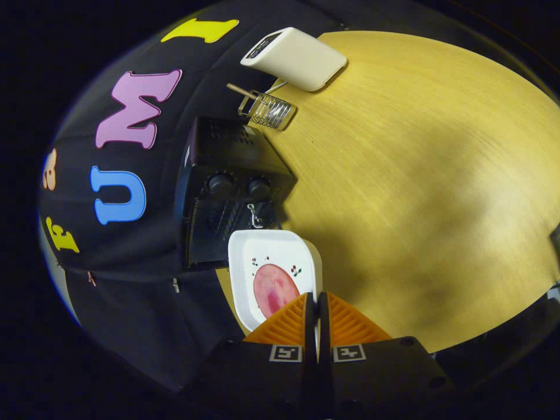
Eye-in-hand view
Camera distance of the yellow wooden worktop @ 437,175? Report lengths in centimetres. 11.7 centimetres.
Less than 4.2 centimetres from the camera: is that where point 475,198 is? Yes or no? No.
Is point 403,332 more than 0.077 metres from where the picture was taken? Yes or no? Yes.
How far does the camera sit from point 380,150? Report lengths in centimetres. It's 16.0 centimetres away.
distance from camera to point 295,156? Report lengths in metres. 0.265 metres.
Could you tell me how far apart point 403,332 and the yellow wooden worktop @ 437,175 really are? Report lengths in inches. I'd say 7.5 inches.
